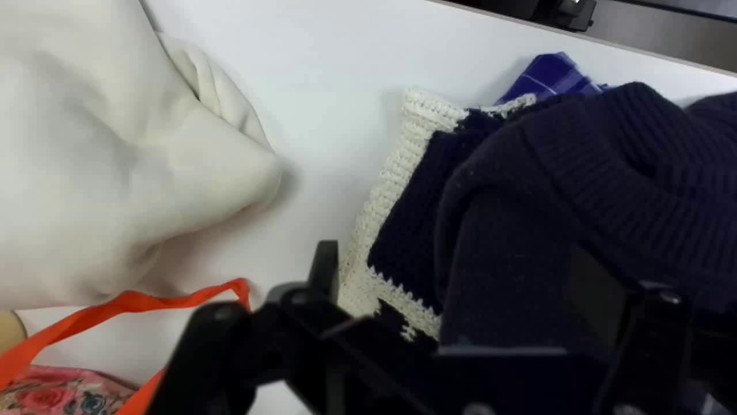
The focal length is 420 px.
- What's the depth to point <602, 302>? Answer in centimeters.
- 13.5 centimeters
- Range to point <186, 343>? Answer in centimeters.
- 9.5 centimeters
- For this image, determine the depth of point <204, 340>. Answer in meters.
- 0.096 meters
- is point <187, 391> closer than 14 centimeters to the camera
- yes
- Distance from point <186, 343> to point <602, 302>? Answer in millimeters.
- 123 millimeters
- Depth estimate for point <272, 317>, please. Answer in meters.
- 0.113 meters
